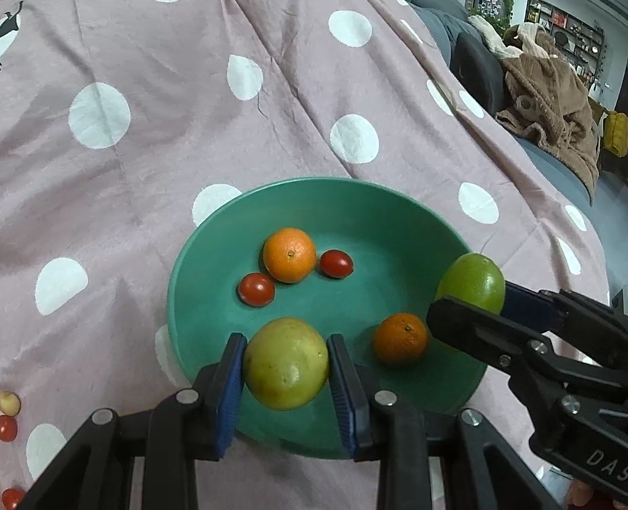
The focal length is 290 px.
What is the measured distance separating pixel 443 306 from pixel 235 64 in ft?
1.22

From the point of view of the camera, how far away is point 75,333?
18.9cm

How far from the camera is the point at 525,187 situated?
358 mm

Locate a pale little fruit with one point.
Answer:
(8, 403)

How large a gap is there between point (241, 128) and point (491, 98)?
833 mm

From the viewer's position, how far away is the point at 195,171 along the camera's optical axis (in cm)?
31.7

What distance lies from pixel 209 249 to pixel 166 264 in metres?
0.09

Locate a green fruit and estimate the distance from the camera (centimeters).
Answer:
[473,282], 11.1 centimeters

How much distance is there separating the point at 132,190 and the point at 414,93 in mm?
398

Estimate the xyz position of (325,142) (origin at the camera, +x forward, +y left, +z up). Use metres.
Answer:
(0.366, -0.017, 0.150)

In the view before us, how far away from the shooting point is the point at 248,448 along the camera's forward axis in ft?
0.47

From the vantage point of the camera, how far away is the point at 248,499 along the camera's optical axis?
0.408ft

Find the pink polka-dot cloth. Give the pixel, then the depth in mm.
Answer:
[147,174], 275 mm

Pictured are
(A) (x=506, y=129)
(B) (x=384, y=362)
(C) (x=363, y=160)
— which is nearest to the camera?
(B) (x=384, y=362)

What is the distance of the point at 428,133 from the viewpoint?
37.1cm

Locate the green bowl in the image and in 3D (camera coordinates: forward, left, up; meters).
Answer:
(204, 263), at (0.197, 0.078, -0.006)

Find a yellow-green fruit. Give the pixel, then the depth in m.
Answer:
[285, 363], 0.094 m

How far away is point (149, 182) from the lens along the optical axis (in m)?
0.28

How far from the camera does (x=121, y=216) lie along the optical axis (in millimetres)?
264

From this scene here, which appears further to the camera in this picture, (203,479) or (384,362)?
(384,362)

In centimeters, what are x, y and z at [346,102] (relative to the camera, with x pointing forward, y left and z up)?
(35.9, -4.8, 21.0)

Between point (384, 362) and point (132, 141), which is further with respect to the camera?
point (132, 141)
